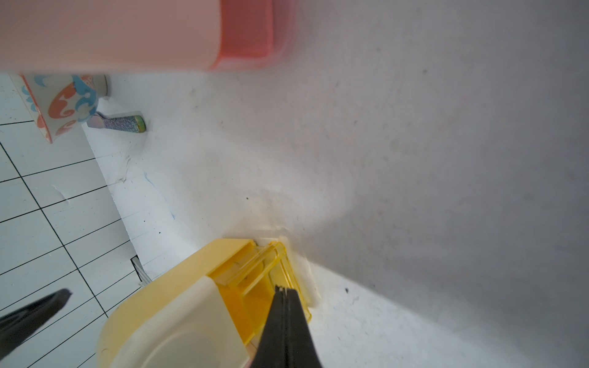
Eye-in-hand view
Along the optical axis, what's the offset from the spot at pixel (408, 355) to the spot at pixel (188, 158) in m?
0.060m
Is the separation between the spot at pixel (89, 306) and the camera under 0.3m? Write 1 for yes and 0 for no.
0
dist the spot at pixel (51, 187) to the spot at pixel (89, 306) in m?
0.285m
What depth does the camera see the spot at pixel (356, 235) at in m?
0.084m
Out of the spot at pixel (51, 187) and the spot at pixel (329, 45), which is closer in?
the spot at pixel (329, 45)
